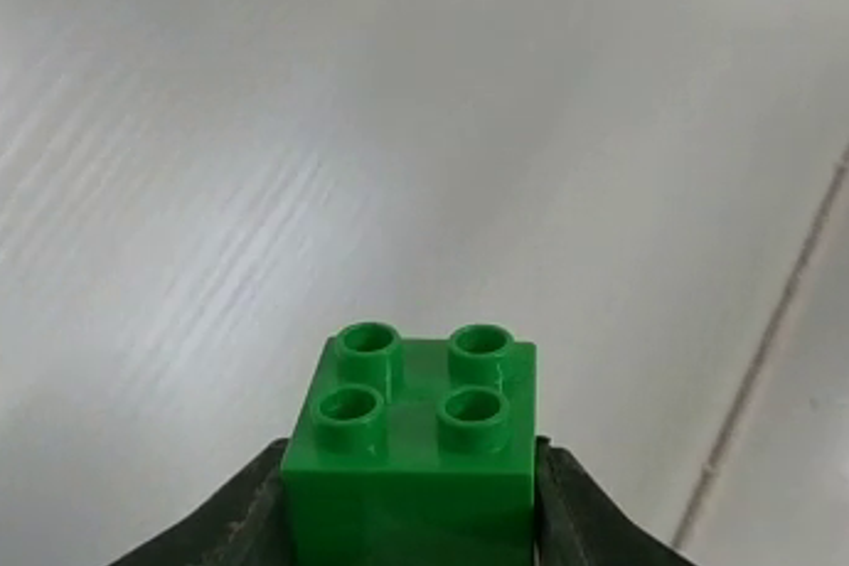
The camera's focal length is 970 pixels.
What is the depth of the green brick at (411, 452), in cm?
12.3
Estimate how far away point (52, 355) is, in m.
0.213
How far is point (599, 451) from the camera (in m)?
0.344
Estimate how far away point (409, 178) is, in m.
0.277
